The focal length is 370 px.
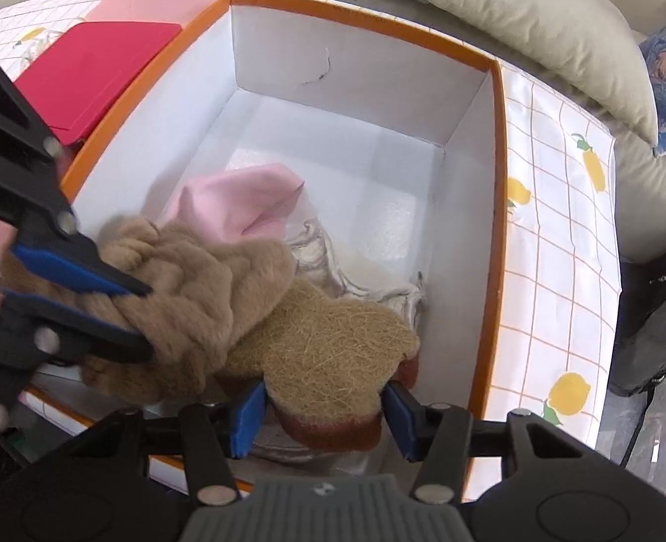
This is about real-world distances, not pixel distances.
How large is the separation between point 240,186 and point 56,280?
14.7cm

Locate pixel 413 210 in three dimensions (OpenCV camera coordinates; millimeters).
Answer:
(65, -49, 292)

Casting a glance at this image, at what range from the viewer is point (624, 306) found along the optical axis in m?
0.586

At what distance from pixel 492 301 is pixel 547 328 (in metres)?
0.165

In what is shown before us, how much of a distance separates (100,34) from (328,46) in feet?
0.570

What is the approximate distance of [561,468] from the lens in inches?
2.15

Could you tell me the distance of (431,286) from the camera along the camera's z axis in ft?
0.798

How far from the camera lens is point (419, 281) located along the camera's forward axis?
0.259 meters

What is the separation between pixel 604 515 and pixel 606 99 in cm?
59.1

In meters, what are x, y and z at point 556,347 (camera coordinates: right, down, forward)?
(0.190, 0.062, 0.268)

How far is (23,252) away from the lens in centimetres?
7.8

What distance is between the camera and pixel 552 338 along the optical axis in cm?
27.0

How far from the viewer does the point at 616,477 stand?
4.8 centimetres

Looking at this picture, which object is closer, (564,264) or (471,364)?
(471,364)

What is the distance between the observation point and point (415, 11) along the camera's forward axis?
17.29 inches

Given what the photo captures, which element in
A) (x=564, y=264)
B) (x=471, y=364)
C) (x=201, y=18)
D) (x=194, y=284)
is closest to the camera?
(x=194, y=284)
